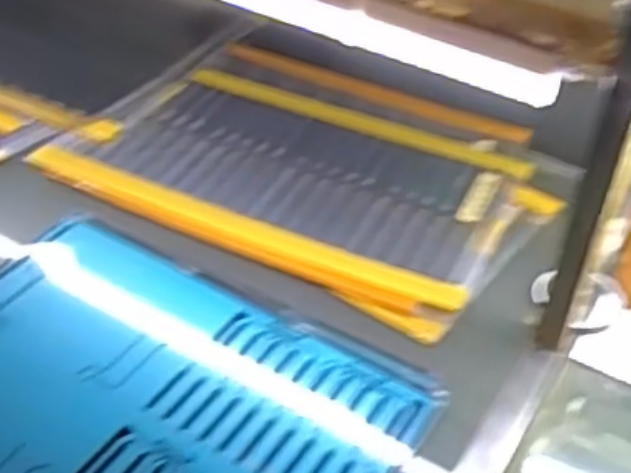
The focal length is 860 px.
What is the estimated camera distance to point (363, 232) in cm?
92.7

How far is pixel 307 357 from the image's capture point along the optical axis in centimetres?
79.1

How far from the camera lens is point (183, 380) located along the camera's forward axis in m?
0.765

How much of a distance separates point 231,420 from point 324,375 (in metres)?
0.096

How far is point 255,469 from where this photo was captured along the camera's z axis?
697 millimetres

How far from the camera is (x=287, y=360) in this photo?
2.613ft

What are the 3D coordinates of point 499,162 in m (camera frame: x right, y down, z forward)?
(0.224, -0.091, 1.037)

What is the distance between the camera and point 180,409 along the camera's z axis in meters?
0.742

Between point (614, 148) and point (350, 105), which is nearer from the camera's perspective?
point (614, 148)

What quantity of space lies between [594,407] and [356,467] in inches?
9.03

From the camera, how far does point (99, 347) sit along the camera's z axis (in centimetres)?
79.8

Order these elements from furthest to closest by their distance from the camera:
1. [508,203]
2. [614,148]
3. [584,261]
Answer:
[508,203] > [584,261] > [614,148]

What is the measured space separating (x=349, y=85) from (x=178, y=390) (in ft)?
1.709

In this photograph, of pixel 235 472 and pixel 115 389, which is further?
pixel 115 389

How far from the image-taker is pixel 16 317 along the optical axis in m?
0.824

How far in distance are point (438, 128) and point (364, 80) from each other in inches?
4.93

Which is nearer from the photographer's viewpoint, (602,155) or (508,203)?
(602,155)

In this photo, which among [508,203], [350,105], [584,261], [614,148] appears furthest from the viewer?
[350,105]

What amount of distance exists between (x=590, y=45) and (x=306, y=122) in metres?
0.509

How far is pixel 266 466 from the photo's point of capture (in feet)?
2.301

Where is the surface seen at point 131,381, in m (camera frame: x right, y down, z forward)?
(-0.164, 0.130, 0.767)

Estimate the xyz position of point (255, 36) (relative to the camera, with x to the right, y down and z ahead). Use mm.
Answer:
(-83, -278, 1190)

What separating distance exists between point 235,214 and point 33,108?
353mm
